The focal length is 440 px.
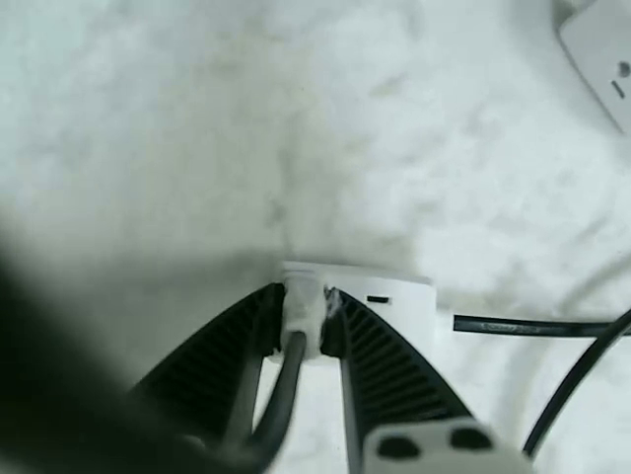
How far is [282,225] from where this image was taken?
14.1 cm

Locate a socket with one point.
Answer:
(394, 308)

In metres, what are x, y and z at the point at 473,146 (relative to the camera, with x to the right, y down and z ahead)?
(0.048, -0.029, 0.144)

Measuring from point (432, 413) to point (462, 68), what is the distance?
0.106 m

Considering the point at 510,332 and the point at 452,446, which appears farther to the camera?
the point at 510,332

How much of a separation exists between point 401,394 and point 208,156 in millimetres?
90

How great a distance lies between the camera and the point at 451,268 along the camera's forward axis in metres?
0.147

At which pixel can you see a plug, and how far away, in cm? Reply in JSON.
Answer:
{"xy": [303, 331], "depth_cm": 12.4}

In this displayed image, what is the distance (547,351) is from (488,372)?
2.2cm

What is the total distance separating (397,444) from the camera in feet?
0.250

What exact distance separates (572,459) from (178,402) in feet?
0.457

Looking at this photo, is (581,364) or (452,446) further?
(581,364)

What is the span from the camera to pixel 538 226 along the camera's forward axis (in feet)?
0.485

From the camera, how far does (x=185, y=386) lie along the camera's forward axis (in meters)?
0.092

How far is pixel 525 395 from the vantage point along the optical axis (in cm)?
15.2

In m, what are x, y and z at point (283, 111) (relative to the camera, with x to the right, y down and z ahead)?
(-0.013, -0.039, 0.138)

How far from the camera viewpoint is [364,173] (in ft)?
0.466

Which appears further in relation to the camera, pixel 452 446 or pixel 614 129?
pixel 614 129

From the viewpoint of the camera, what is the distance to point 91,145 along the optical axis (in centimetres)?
13.5
